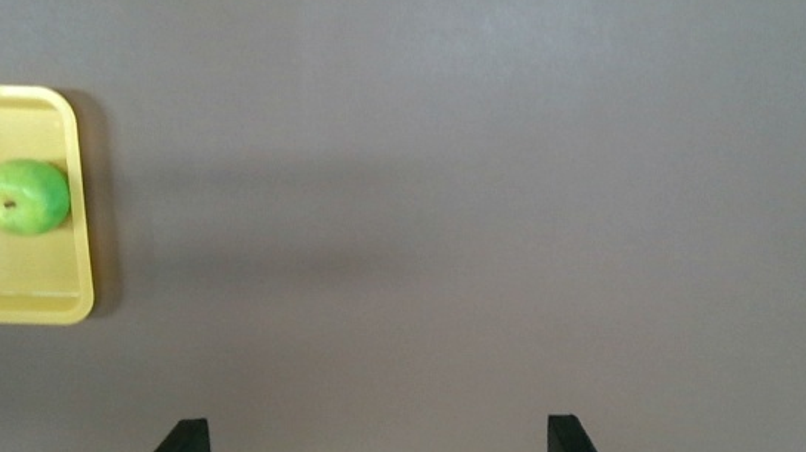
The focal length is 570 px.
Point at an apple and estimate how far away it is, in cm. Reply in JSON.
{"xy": [24, 198], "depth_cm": 58.4}
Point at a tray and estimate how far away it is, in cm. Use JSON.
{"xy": [0, 282], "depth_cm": 66.9}
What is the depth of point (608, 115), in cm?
62.3
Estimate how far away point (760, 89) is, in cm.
61.5
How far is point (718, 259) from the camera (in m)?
0.661
